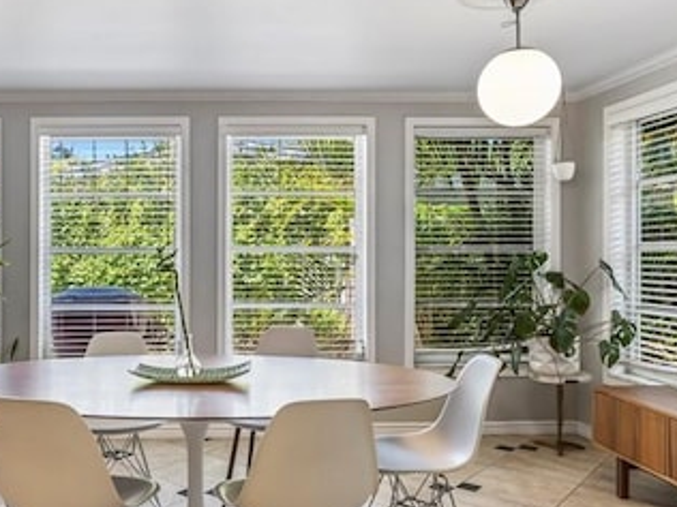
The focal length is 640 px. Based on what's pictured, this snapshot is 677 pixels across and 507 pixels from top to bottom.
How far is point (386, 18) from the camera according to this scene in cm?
327

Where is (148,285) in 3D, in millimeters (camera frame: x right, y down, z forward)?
(-1371, 232, 4457)

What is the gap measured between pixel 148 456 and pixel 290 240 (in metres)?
1.80

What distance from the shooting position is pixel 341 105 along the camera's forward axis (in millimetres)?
4732

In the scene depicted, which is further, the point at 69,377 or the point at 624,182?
the point at 624,182

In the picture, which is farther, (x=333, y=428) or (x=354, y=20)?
(x=354, y=20)

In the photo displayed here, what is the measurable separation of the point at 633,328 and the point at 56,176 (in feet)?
12.9

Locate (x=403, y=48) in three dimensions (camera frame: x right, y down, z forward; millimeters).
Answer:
(337, -1155, 3760)

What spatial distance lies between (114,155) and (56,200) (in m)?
0.53

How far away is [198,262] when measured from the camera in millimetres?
4508

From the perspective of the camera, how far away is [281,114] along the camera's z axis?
182 inches

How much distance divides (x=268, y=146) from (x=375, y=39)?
134 centimetres

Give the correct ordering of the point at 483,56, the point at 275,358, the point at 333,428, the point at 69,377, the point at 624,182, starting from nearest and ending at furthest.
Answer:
1. the point at 333,428
2. the point at 69,377
3. the point at 275,358
4. the point at 483,56
5. the point at 624,182

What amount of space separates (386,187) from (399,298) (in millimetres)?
811

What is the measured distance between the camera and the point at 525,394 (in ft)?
16.6

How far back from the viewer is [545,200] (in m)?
5.08

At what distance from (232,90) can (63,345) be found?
2.20 m

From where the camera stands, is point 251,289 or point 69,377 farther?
point 251,289

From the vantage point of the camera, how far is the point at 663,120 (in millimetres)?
4435

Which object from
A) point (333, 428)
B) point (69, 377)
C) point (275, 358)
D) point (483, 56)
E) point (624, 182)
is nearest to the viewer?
point (333, 428)

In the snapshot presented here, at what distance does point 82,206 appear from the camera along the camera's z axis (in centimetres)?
436

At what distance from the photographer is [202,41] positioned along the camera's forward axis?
3.41 meters

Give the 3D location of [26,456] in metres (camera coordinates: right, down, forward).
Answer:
(-0.93, 0.61, 1.78)
